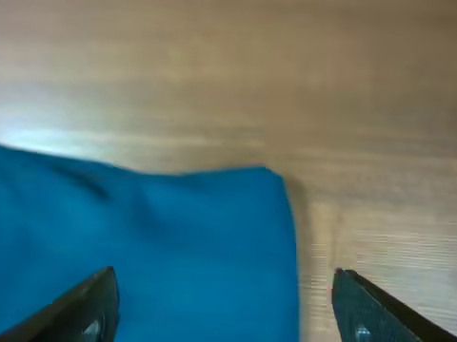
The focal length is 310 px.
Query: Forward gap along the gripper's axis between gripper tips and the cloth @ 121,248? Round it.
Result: 14 centimetres.
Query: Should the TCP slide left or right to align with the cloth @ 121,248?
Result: Left.
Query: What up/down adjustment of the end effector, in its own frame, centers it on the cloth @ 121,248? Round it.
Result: Down by 10 centimetres.
